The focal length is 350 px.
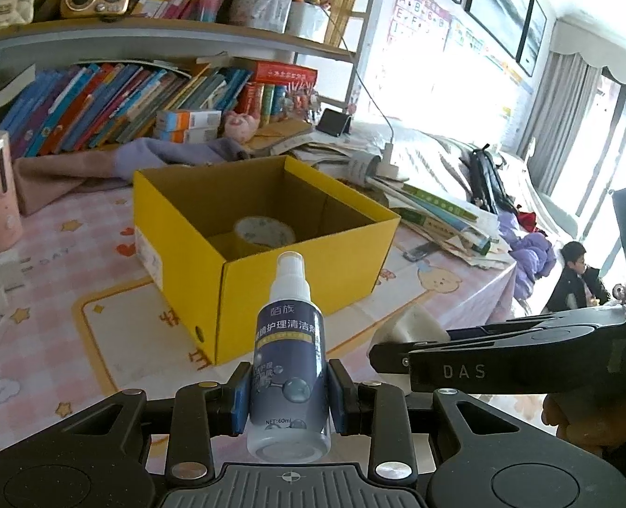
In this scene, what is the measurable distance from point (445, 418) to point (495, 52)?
8.849 feet

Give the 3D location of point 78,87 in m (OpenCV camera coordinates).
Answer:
(-0.474, -0.360, 0.544)

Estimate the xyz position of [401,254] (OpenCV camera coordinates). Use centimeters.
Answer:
(15.5, 0.0, 59.8)

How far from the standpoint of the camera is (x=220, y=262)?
0.251m

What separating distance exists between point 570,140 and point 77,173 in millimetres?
4072

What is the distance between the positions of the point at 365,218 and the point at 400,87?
1352 millimetres

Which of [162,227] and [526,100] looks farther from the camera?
[526,100]

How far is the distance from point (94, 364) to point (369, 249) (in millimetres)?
313

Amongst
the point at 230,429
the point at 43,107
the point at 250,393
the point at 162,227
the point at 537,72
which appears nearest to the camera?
the point at 230,429

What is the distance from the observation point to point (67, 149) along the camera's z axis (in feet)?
1.952

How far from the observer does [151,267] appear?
1.262 ft

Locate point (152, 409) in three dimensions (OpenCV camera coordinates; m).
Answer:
(-0.044, 0.042, 0.082)

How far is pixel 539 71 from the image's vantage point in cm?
265.2

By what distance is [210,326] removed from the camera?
0.291 m

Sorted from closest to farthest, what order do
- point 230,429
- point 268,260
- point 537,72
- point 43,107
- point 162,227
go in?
1. point 230,429
2. point 268,260
3. point 162,227
4. point 43,107
5. point 537,72

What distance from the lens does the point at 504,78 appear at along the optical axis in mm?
2216

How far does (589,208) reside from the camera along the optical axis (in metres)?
2.897

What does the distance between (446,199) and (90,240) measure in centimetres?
67.6

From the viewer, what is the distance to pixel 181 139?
2.365ft

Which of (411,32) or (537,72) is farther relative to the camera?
(537,72)

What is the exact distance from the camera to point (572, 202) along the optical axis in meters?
3.006

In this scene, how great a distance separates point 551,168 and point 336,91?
3.266 m
